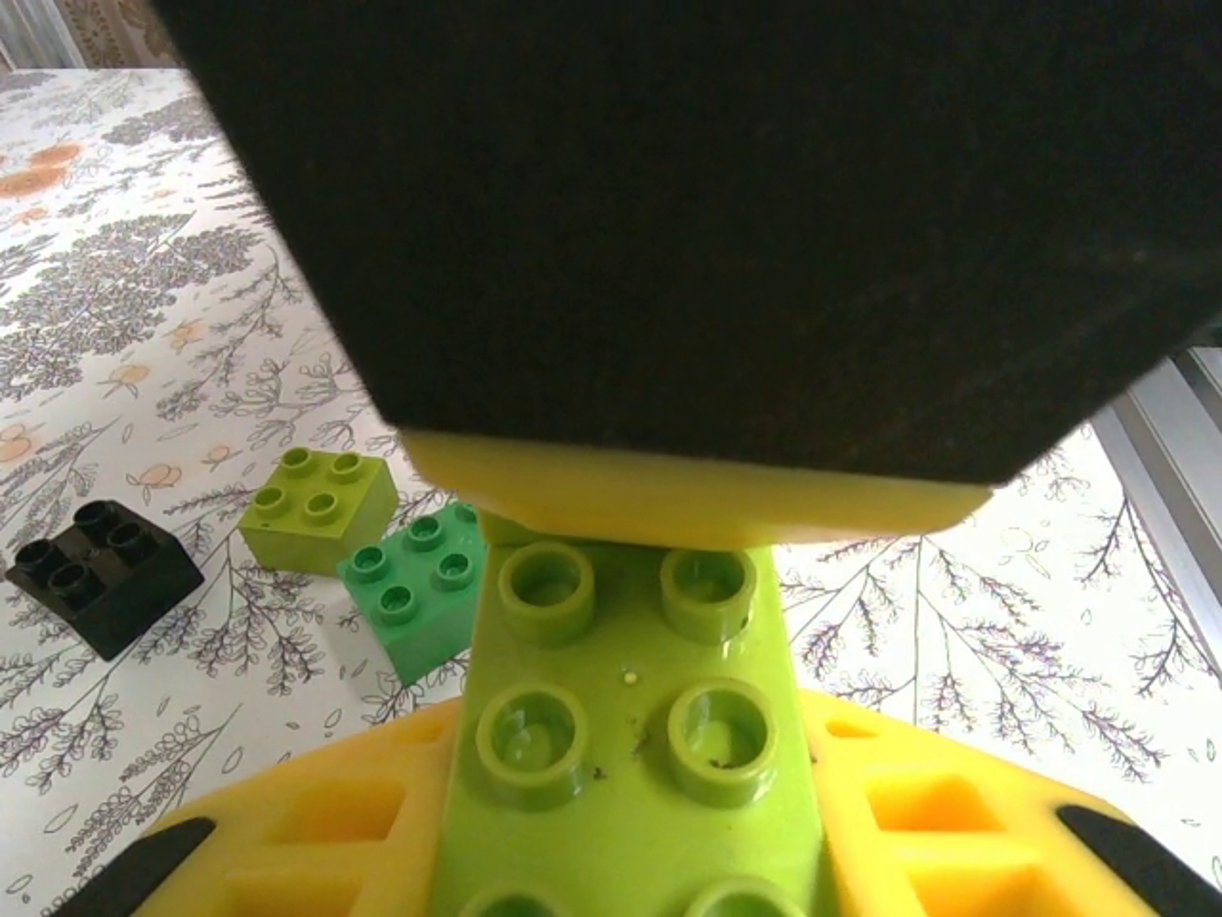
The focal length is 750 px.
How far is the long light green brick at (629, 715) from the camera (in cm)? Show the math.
Actual span ≈ 3.1 cm
Opposite edges: (463, 715), (802, 715)
Apparent span = 802 - 463 = 339 px
Distance from the camera = focal length · actual span / apparent span = 750 · 3.1 / 339 = 6.9 cm
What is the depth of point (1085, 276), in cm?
3.4
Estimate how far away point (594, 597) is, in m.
0.07
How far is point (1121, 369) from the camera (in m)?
0.04
